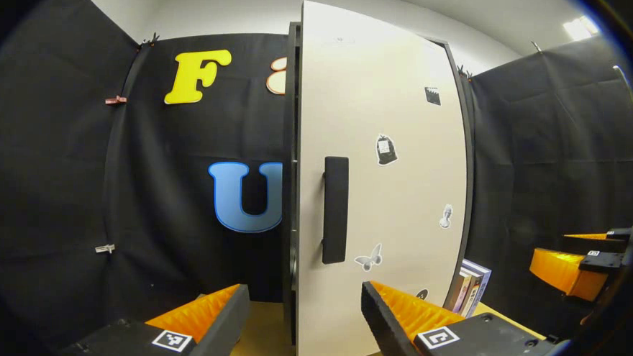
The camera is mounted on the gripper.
At what distance from the camera does the spot at pixel <205, 204> appear? Tell me briefly. Roughly 0.824 metres from the viewpoint.
From the camera, how far is the spot at pixel <188, 103>? Tell me briefly. Maybe 0.820 metres.
For this image, determine the depth of the spot at pixel <225, 126>. Tell me briefly. 0.849 metres, roughly.
